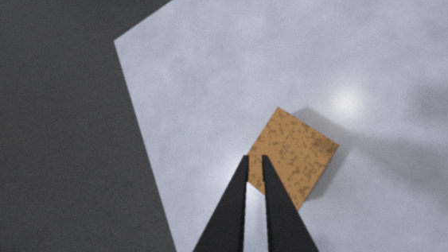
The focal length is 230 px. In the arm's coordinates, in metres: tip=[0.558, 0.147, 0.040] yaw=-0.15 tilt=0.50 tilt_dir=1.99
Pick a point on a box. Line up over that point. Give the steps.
Box: pixel (290, 155)
Going straight down, the gripper lands at: (282, 155)
Offset right in the picture ≈ 0.007 m
Offset up in the picture ≈ 0.000 m
Picture right, in the arm's axes = (cos(yaw), sin(yaw)) = (cos(-0.15), sin(-0.15)) = (0.989, -0.149)
Picture up, in the arm's axes = (-sin(yaw), cos(yaw)) = (0.149, 0.989)
Move = offset right × picture right + offset up × picture up = 0.007 × (0.989, -0.149) + 0.000 × (0.149, 0.989) = (0.007, -0.001) m
New position = tip + move = (0.558, 0.147) + (0.007, -0.001) = (0.565, 0.146) m
Distance to move = √(0.007² + (-0.001)²) = 0.007 m
Already lined up (within 0.02 m)? 0.007 < 0.02, so yes
